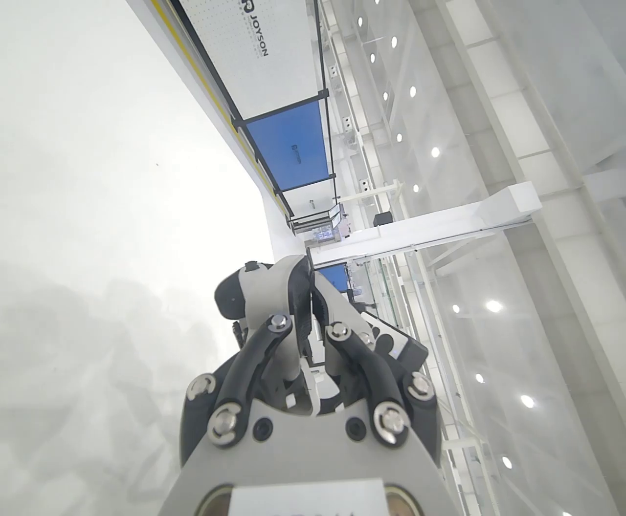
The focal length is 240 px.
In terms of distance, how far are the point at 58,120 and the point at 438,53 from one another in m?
4.767

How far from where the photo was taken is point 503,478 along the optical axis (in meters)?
3.365

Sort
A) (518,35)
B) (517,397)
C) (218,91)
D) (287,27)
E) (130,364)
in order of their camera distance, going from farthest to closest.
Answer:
(517,397)
(518,35)
(218,91)
(287,27)
(130,364)

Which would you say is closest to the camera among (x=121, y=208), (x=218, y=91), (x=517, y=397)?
(x=121, y=208)

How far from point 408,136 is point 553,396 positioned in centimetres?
451.7

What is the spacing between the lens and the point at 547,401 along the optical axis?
249.0cm

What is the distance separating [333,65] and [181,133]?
6134 millimetres

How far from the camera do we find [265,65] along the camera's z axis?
1.686 metres

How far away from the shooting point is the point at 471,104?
284.5cm

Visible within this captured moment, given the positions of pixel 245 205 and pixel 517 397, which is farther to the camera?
pixel 517 397

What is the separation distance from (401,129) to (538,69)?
270.9 cm

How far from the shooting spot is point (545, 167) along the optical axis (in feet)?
7.005

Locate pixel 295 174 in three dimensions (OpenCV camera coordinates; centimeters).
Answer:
(-17.7, -136.0, 308.9)

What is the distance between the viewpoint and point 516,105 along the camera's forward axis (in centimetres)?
229.7

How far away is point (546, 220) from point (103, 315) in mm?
3146

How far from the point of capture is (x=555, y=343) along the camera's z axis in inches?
91.84

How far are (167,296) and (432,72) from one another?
15.806 feet

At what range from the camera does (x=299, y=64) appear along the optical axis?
173.1 centimetres

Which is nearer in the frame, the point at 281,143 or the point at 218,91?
the point at 218,91

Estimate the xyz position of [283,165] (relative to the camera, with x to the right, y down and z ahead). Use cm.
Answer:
(-31.8, -137.5, 287.5)

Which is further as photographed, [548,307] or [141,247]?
[548,307]

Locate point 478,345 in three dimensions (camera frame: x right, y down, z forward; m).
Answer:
(2.827, 1.230, 3.653)

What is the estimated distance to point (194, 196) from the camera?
1.134 feet
